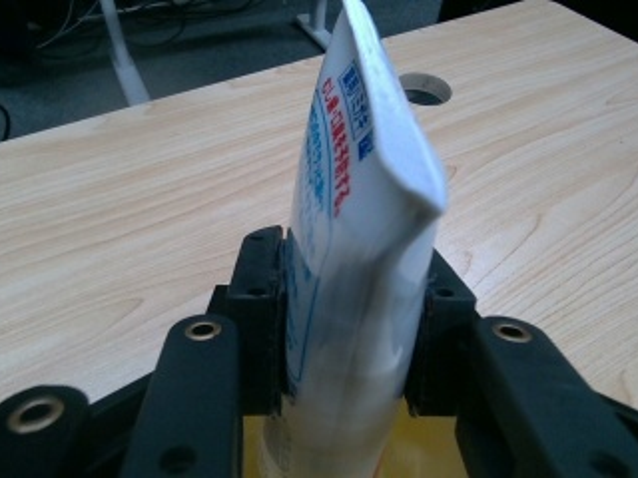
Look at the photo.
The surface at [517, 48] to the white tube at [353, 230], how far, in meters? 0.454 m
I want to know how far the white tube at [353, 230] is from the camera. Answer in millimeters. 64 mm
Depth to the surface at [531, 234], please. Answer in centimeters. 28.5 cm
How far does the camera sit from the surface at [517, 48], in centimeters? 43.4 cm
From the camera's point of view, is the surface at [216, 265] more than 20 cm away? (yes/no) yes
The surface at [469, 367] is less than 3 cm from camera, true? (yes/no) no
